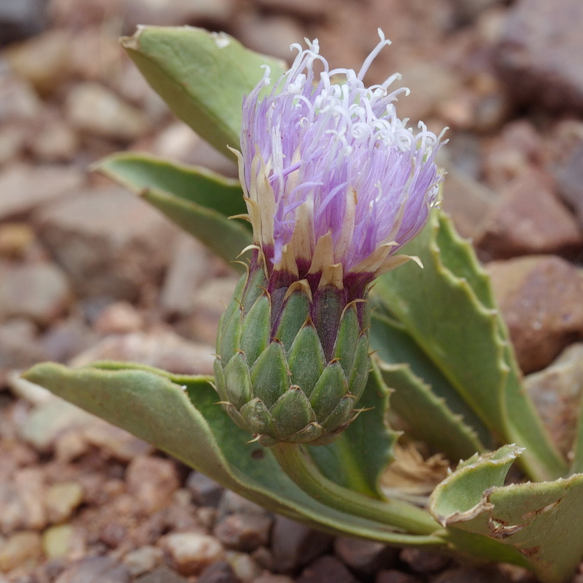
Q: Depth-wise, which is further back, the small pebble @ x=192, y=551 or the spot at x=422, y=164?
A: the small pebble @ x=192, y=551
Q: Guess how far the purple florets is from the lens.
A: about 8.8 centimetres
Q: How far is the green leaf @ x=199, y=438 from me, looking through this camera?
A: about 9.4 centimetres
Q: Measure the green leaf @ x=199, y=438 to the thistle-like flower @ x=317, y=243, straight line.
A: about 2.0 centimetres
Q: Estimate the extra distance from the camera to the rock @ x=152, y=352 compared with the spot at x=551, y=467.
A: about 3.0 centimetres
